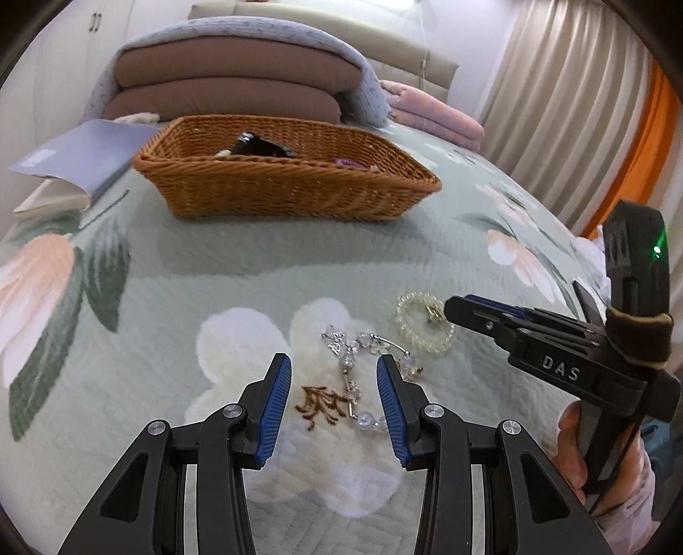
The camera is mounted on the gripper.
viewer distance to the basket at (282, 188): 195 mm
camera range to point (366, 251): 224 mm
camera-to-point (468, 84) distance: 1487 mm
line length point (312, 411) to the basket at (282, 188): 163 mm
point (355, 99) depth value: 594 mm
point (162, 291) distance from viewpoint: 144 mm
viewer distance to point (477, 480): 109 mm
